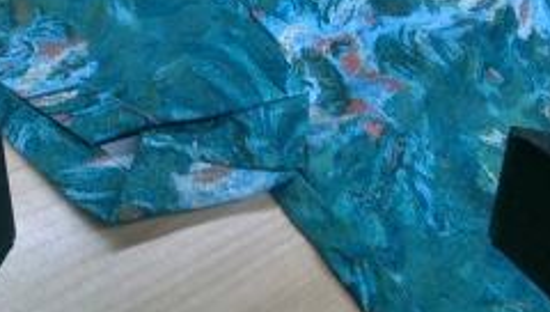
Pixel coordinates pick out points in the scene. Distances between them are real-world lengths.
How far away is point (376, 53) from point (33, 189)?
0.147 metres

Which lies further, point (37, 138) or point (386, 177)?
point (386, 177)

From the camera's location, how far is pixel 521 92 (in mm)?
227

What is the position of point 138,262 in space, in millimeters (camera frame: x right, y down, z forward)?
(-43, 33, 155)

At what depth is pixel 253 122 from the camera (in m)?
0.180

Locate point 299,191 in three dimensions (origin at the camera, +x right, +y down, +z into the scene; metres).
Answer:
(0.008, 0.012, 0.174)

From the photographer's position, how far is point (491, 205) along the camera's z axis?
0.191 metres

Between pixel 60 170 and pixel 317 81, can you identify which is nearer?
pixel 60 170

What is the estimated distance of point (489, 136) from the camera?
0.209 meters

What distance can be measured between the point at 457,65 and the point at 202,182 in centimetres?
12.3

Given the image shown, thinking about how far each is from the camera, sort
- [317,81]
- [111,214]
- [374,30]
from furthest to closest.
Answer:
[374,30]
[317,81]
[111,214]

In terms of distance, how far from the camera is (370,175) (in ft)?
0.599

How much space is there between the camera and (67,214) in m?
0.156

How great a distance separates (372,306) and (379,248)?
0.019 meters

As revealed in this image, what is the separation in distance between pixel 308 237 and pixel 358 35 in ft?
0.318

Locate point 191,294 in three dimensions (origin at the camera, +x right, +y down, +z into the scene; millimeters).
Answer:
(-26, 42, 154)

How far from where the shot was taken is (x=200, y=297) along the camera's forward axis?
0.507 ft

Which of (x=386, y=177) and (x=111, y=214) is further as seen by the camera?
(x=386, y=177)

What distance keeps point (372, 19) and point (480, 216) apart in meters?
0.095

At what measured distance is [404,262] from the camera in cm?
17.2

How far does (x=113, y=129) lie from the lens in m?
0.166

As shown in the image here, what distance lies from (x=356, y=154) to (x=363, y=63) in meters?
0.048

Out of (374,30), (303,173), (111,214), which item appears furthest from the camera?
(374,30)
